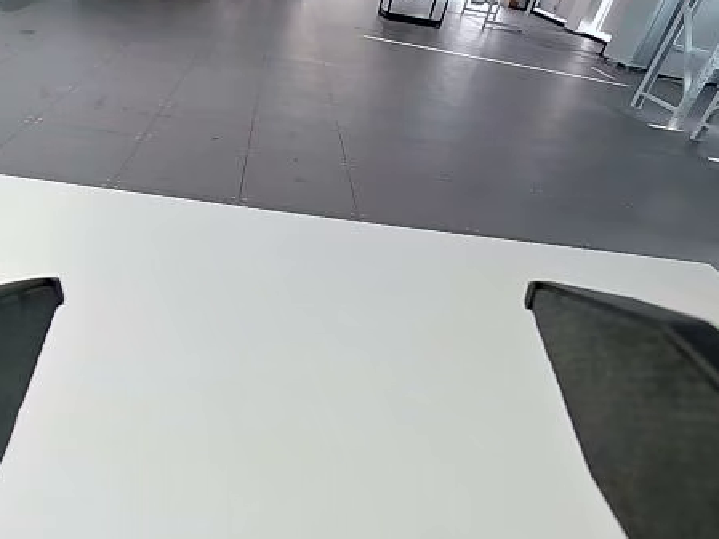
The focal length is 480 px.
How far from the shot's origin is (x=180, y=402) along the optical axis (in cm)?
26.2

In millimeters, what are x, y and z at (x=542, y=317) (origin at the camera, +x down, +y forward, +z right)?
(9, 100, 35)

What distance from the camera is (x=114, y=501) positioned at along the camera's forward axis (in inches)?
8.40

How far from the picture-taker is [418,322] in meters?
0.369

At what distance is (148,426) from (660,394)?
0.788ft

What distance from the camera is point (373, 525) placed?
0.241 metres

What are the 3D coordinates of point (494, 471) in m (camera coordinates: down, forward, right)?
(0.112, 0.285, 0.074)

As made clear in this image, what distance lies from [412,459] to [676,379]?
227 millimetres

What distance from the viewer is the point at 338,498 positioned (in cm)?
24.7

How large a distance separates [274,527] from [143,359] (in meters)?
0.122

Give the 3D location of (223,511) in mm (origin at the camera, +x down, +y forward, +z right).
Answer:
(114, 226, -64)

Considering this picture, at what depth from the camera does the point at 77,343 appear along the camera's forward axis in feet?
0.897

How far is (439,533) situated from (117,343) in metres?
0.206

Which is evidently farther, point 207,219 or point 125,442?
point 207,219

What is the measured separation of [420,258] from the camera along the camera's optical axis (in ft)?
1.442

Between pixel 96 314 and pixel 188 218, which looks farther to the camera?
pixel 188 218

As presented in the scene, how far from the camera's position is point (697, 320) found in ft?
0.241

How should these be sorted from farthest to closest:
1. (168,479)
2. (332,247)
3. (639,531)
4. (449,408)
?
(332,247), (449,408), (168,479), (639,531)

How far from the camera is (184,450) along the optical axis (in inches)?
9.52

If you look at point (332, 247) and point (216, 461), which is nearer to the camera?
point (216, 461)

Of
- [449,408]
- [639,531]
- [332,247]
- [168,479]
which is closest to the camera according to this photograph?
[639,531]

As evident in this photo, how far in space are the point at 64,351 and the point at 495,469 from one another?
0.256 meters

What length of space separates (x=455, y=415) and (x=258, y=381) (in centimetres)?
12.2
